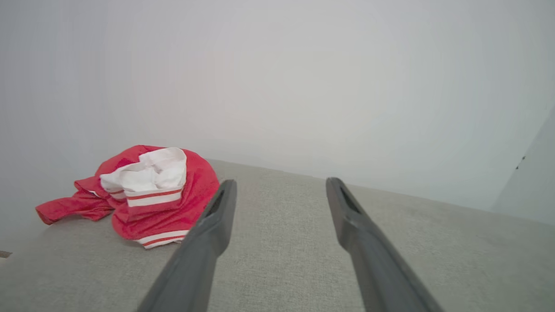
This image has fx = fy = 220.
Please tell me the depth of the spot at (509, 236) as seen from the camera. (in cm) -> 40.6 cm
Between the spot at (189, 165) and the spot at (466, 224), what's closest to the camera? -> the spot at (189, 165)
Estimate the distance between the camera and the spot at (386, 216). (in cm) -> 39.9 cm
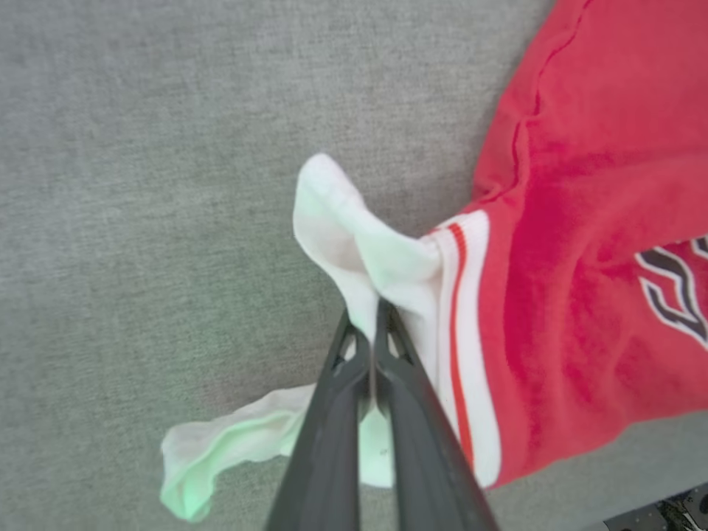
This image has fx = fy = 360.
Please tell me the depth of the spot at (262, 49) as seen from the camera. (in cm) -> 12.3 cm
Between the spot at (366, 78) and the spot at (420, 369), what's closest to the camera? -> the spot at (420, 369)
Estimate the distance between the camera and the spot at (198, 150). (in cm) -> 12.1 cm
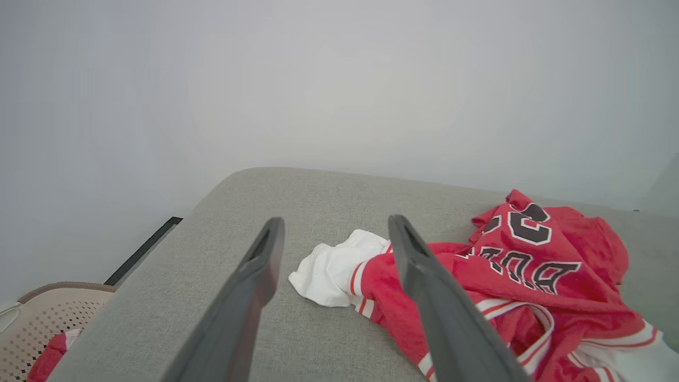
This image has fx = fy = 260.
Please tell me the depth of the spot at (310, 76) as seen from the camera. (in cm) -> 58.4 cm
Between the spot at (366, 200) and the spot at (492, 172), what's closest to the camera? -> the spot at (366, 200)
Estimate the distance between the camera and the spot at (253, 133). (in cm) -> 67.9 cm
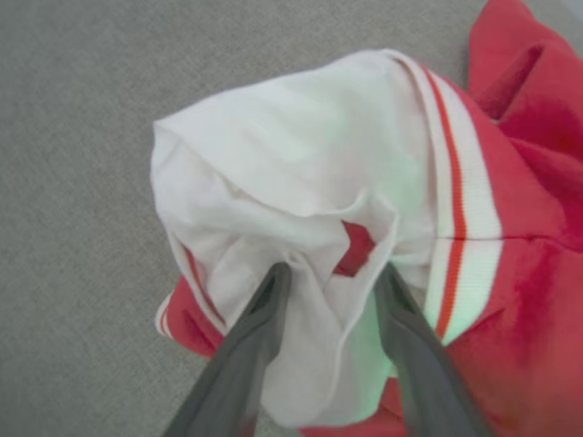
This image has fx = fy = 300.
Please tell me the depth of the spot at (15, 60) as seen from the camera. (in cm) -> 18.6 cm
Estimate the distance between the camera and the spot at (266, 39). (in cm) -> 17.4 cm
